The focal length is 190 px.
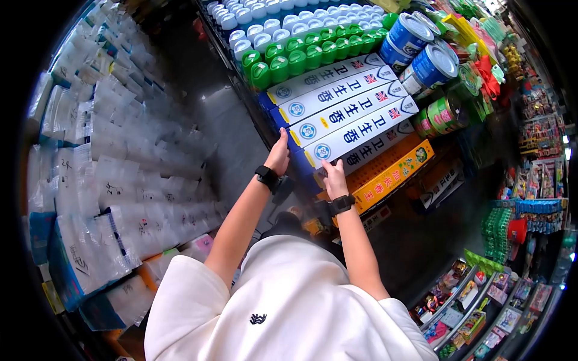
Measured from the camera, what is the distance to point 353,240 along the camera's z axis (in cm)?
39.3

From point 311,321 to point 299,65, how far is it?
2.030ft

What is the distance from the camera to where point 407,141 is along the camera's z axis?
0.638 metres

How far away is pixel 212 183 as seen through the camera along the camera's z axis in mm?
1310

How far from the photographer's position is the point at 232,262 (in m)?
0.307

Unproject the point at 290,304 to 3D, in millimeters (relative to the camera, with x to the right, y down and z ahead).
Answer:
(-15, 149, 189)

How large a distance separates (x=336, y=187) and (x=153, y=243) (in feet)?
1.800

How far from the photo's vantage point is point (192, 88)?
1.332 metres

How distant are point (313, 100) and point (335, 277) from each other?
487mm

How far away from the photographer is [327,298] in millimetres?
231

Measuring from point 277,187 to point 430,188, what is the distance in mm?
800

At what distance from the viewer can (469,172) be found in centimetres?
83.7

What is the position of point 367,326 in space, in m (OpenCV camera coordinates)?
(0.085, 0.188, 0.176)

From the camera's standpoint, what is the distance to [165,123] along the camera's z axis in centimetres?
89.1

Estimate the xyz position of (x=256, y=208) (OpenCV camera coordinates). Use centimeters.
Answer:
(-9.9, 5.6, 38.4)

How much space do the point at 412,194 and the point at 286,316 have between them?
844 mm

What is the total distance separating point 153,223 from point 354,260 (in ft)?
1.998

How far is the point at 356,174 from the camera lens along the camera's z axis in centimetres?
61.1

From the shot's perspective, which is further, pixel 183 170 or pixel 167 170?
pixel 183 170
